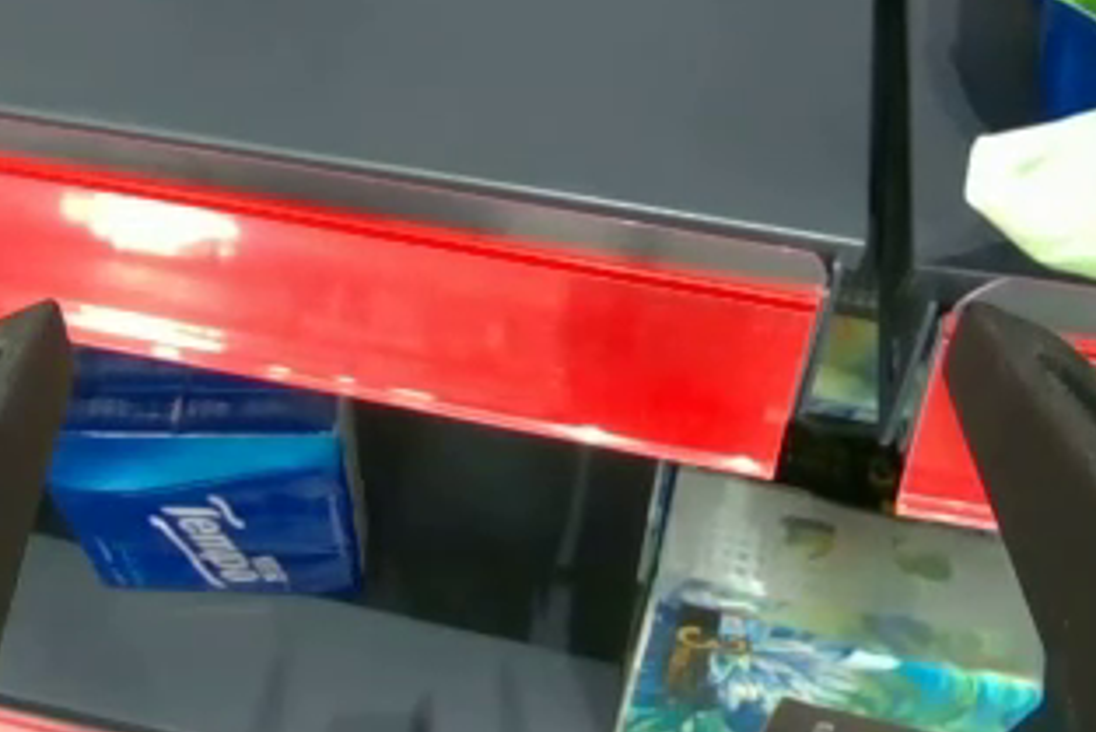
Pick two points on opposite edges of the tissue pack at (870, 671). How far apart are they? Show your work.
True size: about 13.9 cm
Endpoints: (644, 619), (1030, 708)
Size in pixels = sqrt((1030 - 644)^2 + (708 - 619)^2) = 396 px
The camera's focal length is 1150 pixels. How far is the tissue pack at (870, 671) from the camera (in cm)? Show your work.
Distance = focal length * true size / size in pixels = 1150 * 13.9 / 396 = 40.4 cm
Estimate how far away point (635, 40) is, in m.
0.254
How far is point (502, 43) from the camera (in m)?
0.257
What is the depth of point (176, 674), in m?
0.624
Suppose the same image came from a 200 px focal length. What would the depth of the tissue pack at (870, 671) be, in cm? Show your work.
Distance = focal length * true size / size in pixels = 200 * 13.9 / 396 = 7.0 cm
